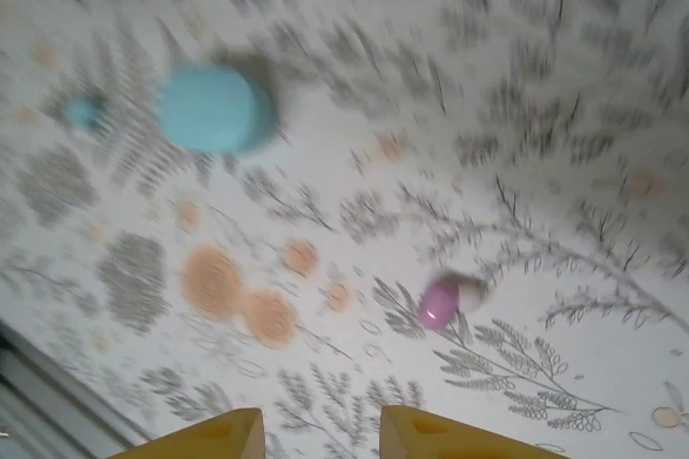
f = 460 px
### So if the loose pink earbud located at (448, 302) were to go to where the teal earbud located at (85, 113) is, what's that move in the camera's left/right, up/down and forward/back? In centimeters, please.
left by 19.5 cm, up by 10.5 cm and forward by 7.7 cm

### Which way along the left-right axis of the frame is the teal case located at (216, 106) from the hand?
left

### Ignoring left and right, is the loose pink earbud located at (448, 302) up or down from the teal case located at (216, 106) in the picture?
down

